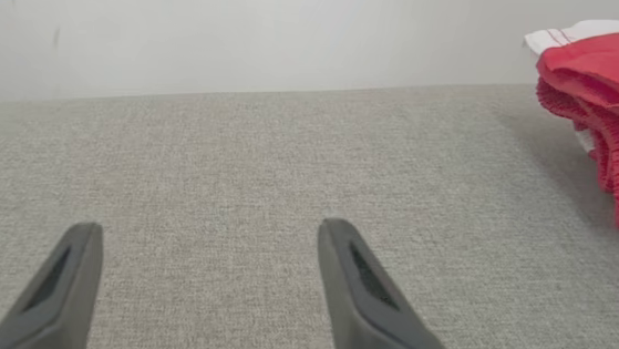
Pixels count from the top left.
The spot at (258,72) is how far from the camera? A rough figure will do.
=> approx. 53 cm
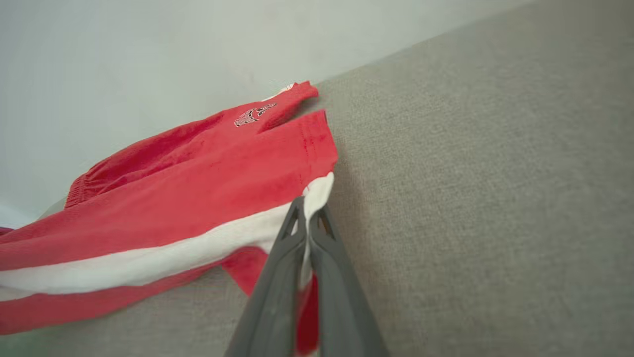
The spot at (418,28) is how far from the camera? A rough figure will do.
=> approx. 39 cm
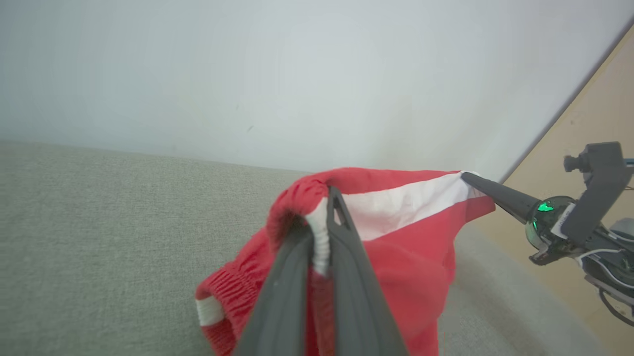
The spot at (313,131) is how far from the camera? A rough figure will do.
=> approx. 54 cm
